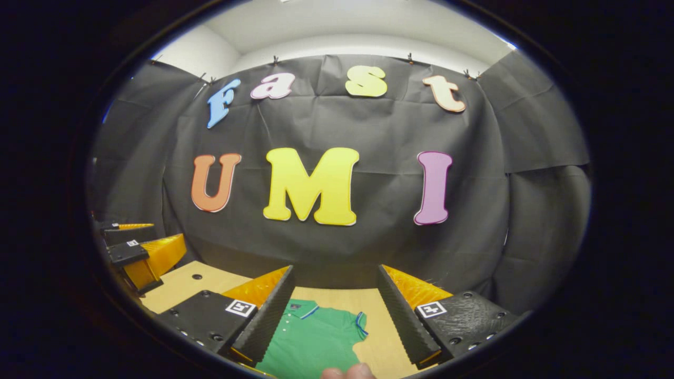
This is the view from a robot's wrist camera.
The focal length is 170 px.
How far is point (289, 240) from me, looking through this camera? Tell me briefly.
The camera sees point (289, 240) at a depth of 581 millimeters.
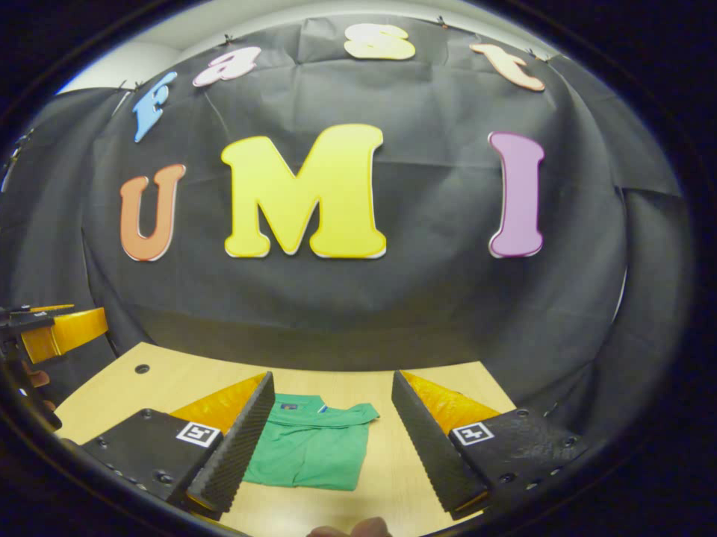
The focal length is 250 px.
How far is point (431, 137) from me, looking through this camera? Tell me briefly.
The camera sees point (431, 137) at a depth of 418 millimeters.
